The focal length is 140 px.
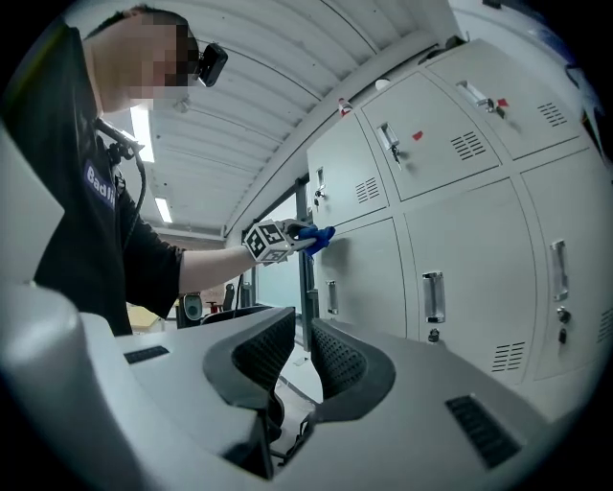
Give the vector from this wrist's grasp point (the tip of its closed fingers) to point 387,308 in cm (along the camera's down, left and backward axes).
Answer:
(11.6, -21.4, -21.3)

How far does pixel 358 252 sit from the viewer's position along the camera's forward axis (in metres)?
0.405

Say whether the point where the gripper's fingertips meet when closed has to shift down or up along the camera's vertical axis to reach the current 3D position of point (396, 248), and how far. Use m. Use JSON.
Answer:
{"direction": "up", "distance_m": 0.035}

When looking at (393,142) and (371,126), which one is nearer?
(393,142)

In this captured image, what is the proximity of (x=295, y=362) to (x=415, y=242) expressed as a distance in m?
2.031

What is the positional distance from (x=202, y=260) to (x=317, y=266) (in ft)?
1.228

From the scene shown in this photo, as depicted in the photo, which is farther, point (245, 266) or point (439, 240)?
point (245, 266)

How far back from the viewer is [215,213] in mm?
3090

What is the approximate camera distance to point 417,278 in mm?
276

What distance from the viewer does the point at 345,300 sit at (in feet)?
1.382

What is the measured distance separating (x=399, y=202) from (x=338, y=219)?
0.200 meters

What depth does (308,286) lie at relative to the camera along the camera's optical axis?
5.704ft

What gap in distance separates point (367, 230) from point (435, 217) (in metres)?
0.177

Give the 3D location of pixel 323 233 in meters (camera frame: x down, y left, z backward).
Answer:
(-0.025, -0.053, -0.431)

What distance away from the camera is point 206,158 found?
166.1 centimetres

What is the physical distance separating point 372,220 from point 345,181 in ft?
0.573

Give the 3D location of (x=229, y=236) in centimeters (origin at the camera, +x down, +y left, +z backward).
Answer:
(-14.3, 204.1, -362.2)

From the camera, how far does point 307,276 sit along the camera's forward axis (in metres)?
1.770

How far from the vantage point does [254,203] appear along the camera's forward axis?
2606 mm

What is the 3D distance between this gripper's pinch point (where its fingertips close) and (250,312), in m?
0.502

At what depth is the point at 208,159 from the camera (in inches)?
66.30

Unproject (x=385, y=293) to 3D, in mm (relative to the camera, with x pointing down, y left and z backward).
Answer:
(133, -204, -330)

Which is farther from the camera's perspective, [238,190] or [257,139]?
[238,190]

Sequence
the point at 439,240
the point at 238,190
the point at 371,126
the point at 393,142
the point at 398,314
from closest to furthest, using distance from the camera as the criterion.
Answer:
1. the point at 439,240
2. the point at 398,314
3. the point at 393,142
4. the point at 371,126
5. the point at 238,190

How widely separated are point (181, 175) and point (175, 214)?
5.044ft

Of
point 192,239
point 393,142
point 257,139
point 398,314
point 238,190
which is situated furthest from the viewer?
point 192,239

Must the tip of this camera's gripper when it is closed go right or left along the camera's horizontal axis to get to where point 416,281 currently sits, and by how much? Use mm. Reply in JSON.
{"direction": "right", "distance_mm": 259}
